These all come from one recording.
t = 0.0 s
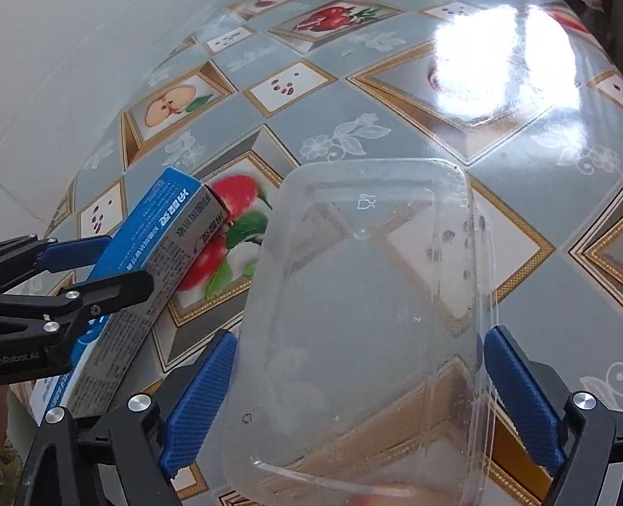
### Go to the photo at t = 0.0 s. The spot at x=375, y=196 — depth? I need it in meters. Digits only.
0.146

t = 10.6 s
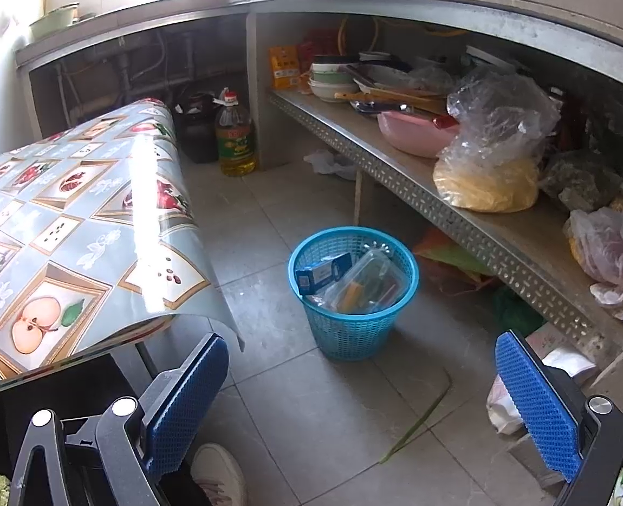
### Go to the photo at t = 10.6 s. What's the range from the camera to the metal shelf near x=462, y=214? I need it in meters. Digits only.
0.512

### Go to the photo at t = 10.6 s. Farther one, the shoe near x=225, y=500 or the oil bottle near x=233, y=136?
oil bottle

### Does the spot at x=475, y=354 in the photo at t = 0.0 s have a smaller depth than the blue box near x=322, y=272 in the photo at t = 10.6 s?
yes

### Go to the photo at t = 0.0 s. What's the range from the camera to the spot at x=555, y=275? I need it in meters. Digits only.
0.133

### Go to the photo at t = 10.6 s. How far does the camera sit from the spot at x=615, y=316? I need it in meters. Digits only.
0.318

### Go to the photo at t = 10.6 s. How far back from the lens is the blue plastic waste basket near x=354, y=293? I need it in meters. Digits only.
0.651

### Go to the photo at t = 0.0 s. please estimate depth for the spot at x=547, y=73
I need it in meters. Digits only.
0.195

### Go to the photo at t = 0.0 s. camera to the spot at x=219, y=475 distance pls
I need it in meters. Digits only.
0.146

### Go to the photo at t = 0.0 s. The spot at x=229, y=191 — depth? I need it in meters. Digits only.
0.237

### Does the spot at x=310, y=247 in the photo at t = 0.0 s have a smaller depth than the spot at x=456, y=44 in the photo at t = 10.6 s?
yes

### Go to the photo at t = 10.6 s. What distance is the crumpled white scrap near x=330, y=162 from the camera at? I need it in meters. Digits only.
1.309

